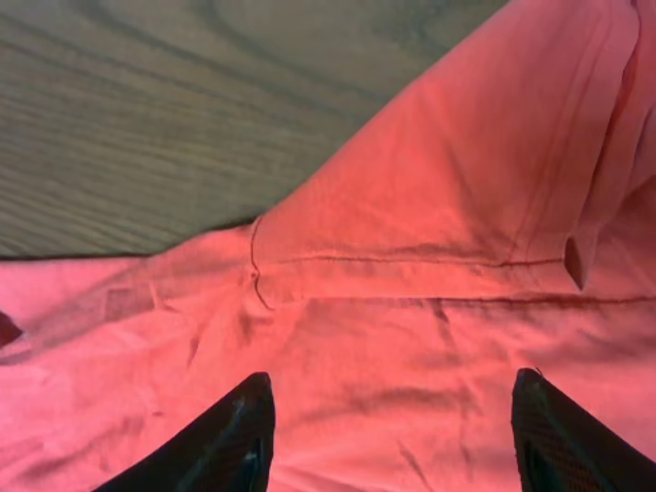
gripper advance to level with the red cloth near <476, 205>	10 cm
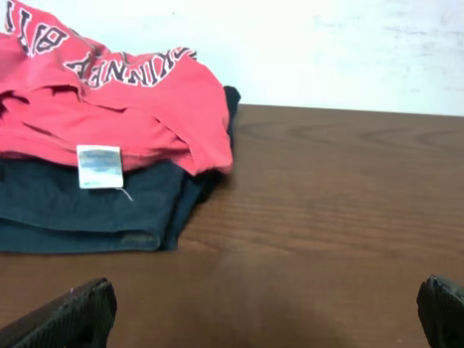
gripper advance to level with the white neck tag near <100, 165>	17 cm
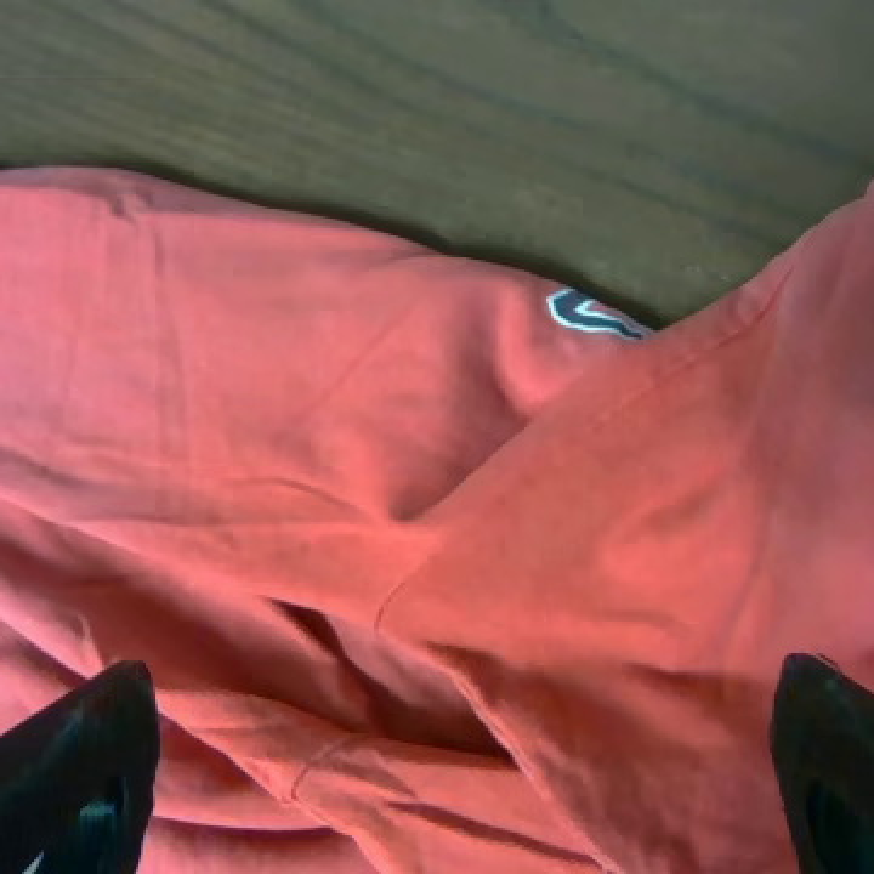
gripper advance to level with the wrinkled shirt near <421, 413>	15 cm
